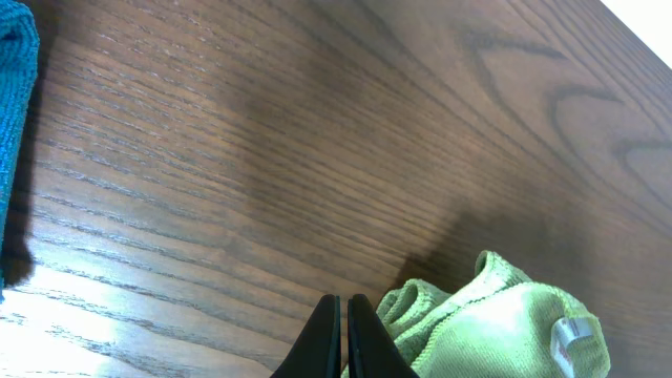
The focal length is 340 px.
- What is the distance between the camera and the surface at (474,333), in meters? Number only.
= 0.184
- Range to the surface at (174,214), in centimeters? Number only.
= 16.8
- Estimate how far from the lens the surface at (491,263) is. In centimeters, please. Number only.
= 19.1
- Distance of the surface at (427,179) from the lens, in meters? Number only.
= 0.227
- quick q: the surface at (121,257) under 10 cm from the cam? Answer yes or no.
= No
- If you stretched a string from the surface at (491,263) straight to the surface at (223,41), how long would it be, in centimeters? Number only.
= 18.6
